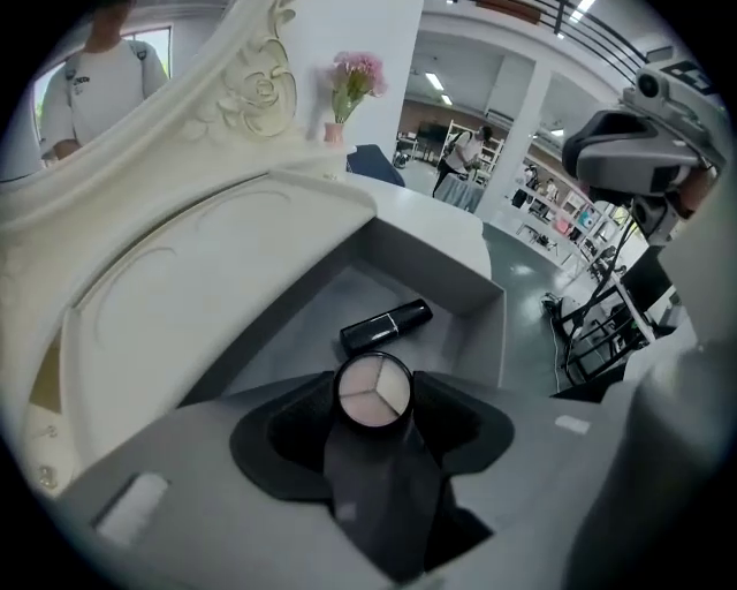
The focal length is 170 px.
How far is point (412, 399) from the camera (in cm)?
9.0
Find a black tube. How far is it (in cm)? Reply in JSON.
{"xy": [386, 325], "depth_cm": 13.1}
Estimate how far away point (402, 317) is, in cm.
13.7
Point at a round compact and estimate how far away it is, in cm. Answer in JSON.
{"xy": [372, 386], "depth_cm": 9.4}
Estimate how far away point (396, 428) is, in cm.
8.0
